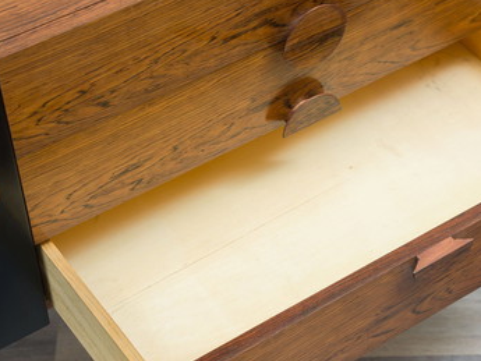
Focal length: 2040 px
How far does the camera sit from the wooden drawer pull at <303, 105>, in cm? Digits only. 190.0
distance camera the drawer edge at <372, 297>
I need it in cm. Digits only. 180.2
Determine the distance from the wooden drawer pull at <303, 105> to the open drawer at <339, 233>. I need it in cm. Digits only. 12.8
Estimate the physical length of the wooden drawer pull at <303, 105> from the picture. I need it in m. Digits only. 0.065
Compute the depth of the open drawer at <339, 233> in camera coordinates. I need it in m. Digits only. 1.931
